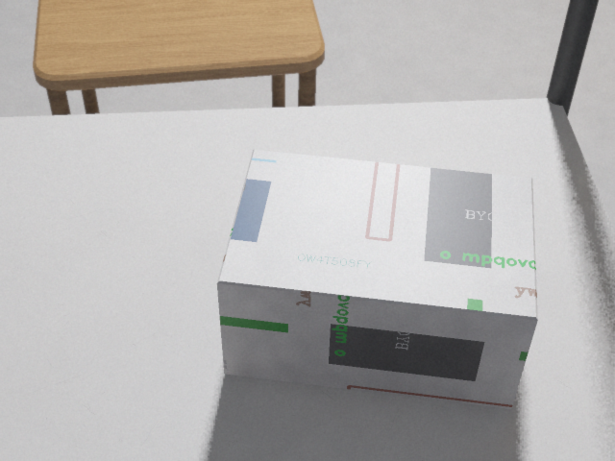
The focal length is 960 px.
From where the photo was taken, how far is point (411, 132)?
1.694 feet

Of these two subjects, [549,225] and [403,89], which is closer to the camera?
[549,225]

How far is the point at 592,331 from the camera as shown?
0.423 m

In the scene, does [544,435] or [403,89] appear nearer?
[544,435]

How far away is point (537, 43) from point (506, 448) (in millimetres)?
2014

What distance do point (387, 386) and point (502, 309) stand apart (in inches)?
2.59

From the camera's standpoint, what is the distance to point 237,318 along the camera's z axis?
1.231 feet

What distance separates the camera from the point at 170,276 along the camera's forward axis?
44.2cm

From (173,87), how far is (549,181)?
171.7 centimetres

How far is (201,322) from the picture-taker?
42.4 centimetres

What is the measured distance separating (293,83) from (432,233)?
70.90 inches

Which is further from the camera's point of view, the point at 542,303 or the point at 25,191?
the point at 25,191

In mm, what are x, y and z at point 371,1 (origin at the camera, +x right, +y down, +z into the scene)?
(159, -569, 2384)

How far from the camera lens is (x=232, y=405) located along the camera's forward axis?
15.50 inches

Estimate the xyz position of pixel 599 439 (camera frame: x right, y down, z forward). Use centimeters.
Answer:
(11.7, 8.4, 38.5)

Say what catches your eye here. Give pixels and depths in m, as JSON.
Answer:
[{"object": "box", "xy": [381, 279], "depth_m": 0.364}]

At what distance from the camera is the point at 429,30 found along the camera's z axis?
2300 mm

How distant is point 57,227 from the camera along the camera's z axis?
463mm
